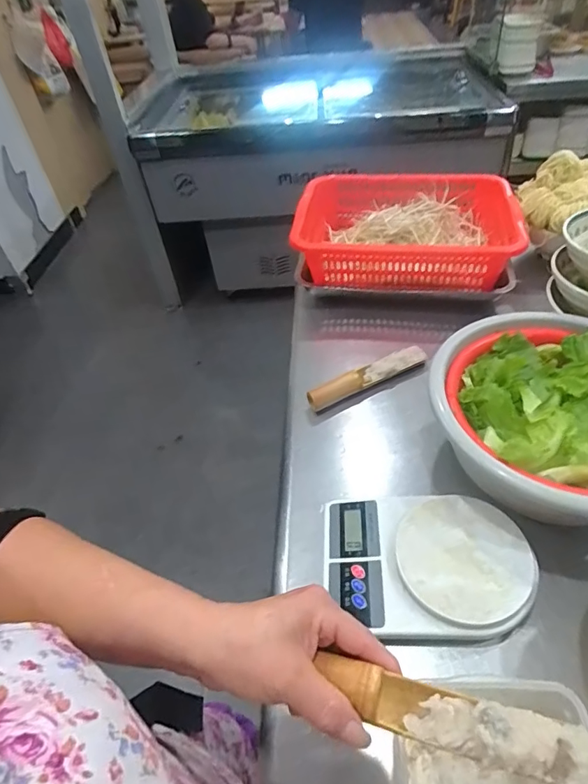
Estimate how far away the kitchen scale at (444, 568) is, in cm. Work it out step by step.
Edge pixels: (325, 568), (538, 568)
Physical span: about 22.6 cm
Apparent span = 538 - 325 = 213 px
Focal length: about 480 px
Depth = focal length * physical span / apparent span = 480 * 22.6 / 213 = 50.9 cm
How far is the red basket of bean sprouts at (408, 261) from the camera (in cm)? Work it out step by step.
Edge pixels: (288, 232), (528, 232)
Physical span: about 45.4 cm
Apparent span = 528 - 288 = 240 px
Depth = focal length * physical span / apparent span = 480 * 45.4 / 240 = 90.8 cm
